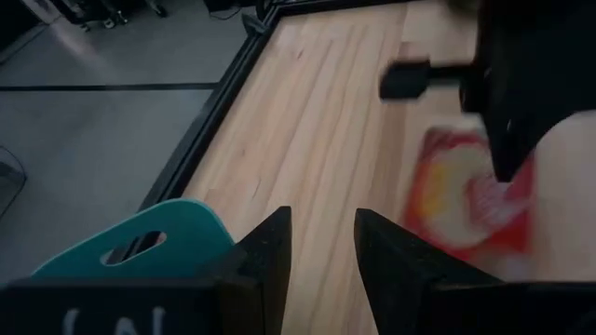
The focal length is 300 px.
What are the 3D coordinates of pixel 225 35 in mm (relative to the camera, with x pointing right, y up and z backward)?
(-640, 1159, -2575)

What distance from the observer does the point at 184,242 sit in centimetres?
28.0

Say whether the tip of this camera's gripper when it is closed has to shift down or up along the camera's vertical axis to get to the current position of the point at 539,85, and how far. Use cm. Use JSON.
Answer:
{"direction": "up", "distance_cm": 7.1}

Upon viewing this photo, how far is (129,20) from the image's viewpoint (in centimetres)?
349.8

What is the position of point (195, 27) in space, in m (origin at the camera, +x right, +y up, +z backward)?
(-1.007, 1.371, -2.862)

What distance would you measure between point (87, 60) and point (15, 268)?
2394mm

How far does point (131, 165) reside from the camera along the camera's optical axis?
1.88 metres

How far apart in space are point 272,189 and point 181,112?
6.327ft

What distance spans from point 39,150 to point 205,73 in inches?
56.22

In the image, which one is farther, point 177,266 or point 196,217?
point 177,266

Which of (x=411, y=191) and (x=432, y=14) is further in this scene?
(x=432, y=14)

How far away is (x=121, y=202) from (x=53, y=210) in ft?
1.68

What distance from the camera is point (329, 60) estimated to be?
0.49 m

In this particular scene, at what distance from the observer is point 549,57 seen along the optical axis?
16.5 centimetres

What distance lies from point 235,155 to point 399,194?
230mm

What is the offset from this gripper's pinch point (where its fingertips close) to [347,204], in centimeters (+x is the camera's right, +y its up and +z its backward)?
(4.2, -1.8, -22.4)

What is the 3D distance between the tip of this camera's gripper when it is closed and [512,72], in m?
0.16

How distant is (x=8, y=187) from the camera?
2127mm

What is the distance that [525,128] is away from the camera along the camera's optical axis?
0.694ft

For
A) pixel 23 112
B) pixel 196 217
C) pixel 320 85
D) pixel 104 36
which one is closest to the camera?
pixel 196 217

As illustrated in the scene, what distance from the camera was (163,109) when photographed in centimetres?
217.0

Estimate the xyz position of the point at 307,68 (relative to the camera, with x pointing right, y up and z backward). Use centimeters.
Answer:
(1.2, 17.0, -49.9)

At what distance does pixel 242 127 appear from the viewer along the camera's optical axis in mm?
459

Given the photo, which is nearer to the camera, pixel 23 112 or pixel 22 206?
pixel 22 206

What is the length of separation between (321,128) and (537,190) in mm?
246

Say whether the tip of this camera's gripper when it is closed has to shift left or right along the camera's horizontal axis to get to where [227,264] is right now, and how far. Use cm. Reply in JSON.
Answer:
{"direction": "left", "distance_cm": 2.5}

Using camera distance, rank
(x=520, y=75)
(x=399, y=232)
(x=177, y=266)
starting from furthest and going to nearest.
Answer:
(x=177, y=266) > (x=520, y=75) > (x=399, y=232)
